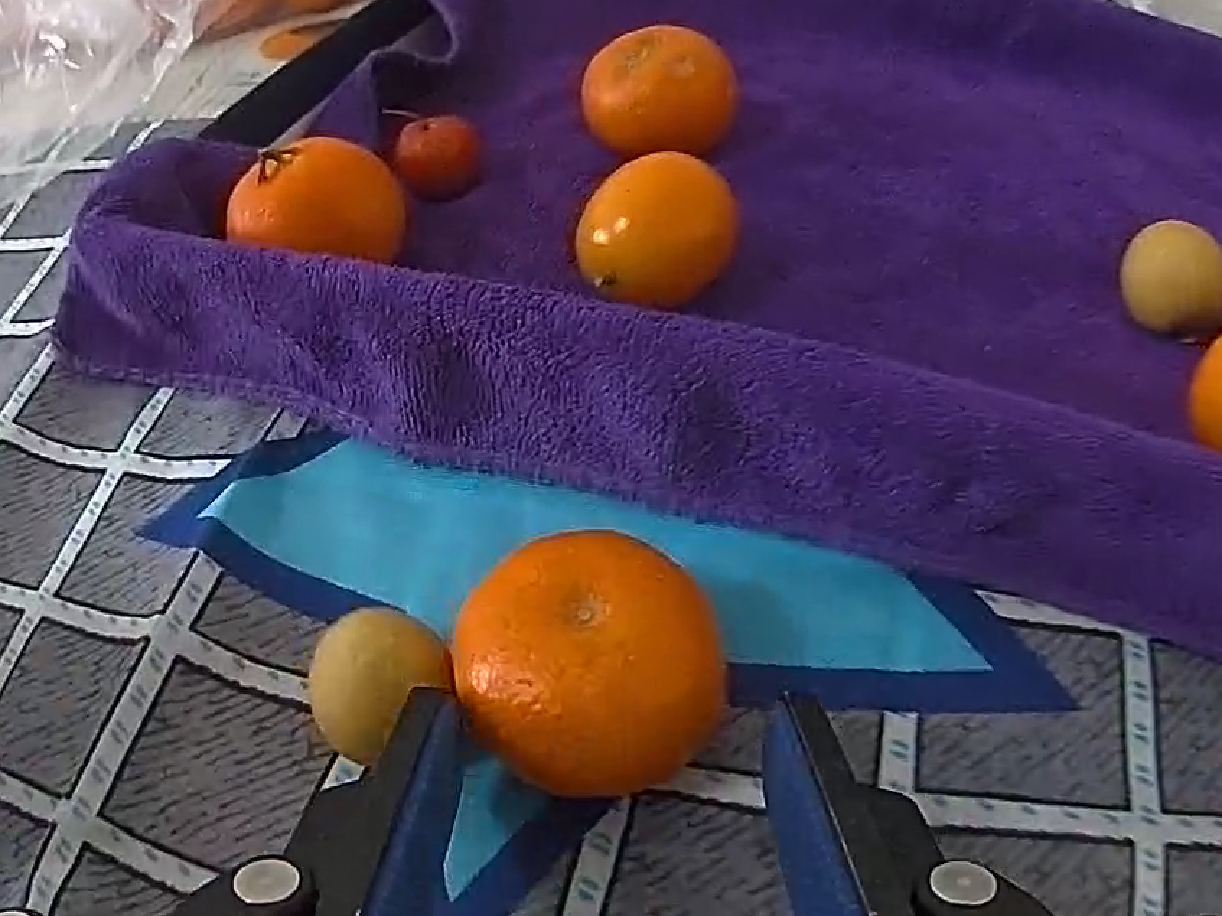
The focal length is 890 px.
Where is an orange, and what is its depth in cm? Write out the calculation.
Pixel: (587, 648)
Endpoints: (456, 680), (721, 647)
Span in the image = sqrt((721 - 456)^2 + (680 - 647)^2) = 267 px
Actual span ≈ 3.7 cm
Distance from the camera = focal length * actual span / span in the image = 890 * 3.7 / 267 = 12.3 cm
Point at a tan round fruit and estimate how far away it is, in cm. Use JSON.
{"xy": [371, 654], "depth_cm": 12.5}
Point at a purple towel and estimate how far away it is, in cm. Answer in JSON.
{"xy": [916, 374], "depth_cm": 12.6}
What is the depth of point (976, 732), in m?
0.13
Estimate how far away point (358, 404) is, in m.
0.17
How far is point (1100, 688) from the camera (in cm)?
13.1
